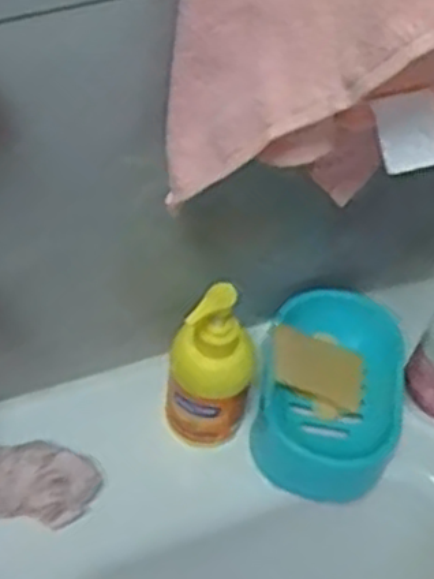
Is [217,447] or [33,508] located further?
[217,447]

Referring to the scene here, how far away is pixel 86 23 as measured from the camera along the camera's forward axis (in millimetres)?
450

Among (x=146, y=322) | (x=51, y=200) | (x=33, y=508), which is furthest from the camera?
(x=146, y=322)

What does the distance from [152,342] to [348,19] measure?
16.16 inches

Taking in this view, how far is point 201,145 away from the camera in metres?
0.500

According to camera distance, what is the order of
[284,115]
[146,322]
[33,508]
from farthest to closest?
[146,322]
[33,508]
[284,115]

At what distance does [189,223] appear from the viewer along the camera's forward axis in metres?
0.627

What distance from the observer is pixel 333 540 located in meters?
0.758

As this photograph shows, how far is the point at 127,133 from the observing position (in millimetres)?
533

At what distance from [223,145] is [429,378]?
12.88 inches

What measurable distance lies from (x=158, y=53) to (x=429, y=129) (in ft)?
0.481

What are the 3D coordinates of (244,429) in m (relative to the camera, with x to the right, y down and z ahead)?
(0.022, 0.113, 0.742)

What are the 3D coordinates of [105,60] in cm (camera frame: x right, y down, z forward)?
(-5.8, -12.0, 48.0)

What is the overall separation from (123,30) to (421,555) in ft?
1.669

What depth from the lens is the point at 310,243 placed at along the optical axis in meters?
0.730

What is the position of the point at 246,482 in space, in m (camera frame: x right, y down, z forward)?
(0.024, 0.157, 0.744)

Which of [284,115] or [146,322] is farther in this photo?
[146,322]

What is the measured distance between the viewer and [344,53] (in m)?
0.408

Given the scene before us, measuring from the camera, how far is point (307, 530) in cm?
75.4

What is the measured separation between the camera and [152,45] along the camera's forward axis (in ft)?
1.595

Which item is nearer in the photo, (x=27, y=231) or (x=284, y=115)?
(x=284, y=115)

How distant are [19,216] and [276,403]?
281mm

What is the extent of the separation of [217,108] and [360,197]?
25.2cm
